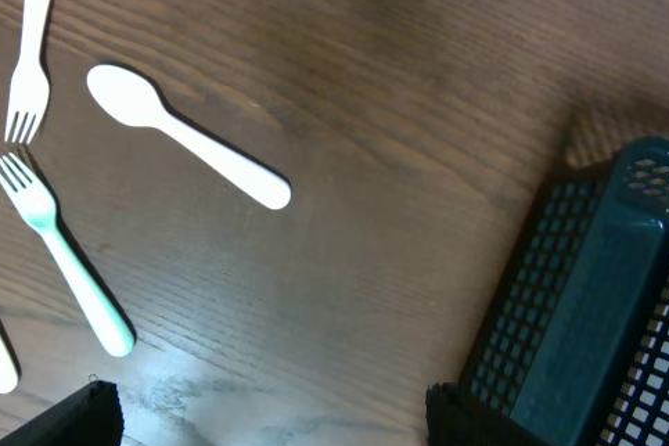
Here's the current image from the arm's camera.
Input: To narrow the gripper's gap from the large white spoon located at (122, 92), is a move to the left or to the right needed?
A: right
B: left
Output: B
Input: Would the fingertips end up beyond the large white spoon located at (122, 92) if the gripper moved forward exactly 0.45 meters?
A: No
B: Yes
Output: B
